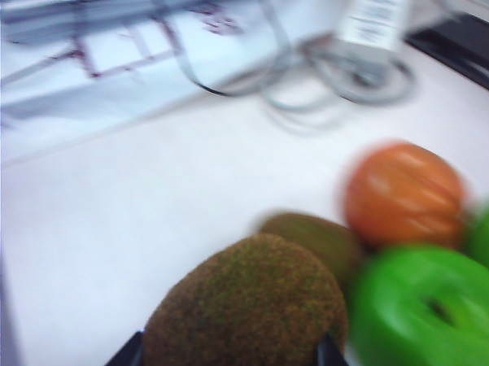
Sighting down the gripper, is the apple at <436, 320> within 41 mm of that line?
No.
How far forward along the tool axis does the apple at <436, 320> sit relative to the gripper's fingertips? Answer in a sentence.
Only counting the approach direction, the apple at <436, 320> is forward of the fingertip plane by 47 mm.
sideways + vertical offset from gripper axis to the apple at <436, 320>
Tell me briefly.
Shift 81 mm right and 48 mm down.
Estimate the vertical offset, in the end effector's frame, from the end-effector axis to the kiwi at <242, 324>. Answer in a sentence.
In the end effector frame, the vertical misalignment between the approach axis and the kiwi at <242, 324> is 7 mm up.
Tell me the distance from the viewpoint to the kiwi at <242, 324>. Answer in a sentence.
The distance from the camera to the kiwi at <242, 324> is 91 mm.
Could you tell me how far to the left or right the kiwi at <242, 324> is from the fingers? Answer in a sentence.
For the fingers to line up with the kiwi at <242, 324>, the hand should shift 3 mm right.
